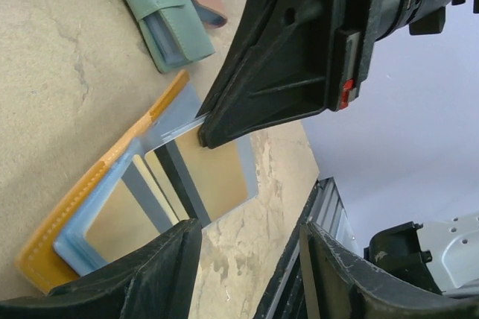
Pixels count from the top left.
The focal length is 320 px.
- the card holder at x=165, y=14 horizontal side vs hand: Left
- fingertip plane to the card holder at x=165, y=14: 17 centimeters
